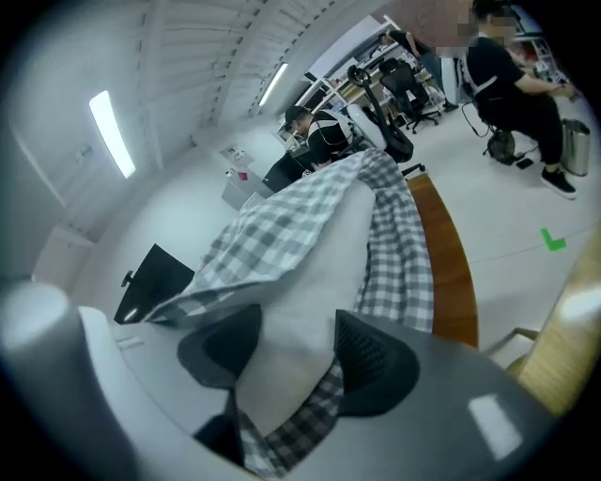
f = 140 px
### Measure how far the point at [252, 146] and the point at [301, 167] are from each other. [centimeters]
Straight line: 184.8cm.

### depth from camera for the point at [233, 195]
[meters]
Its depth is about 2.063m.

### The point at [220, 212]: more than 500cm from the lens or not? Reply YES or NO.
NO

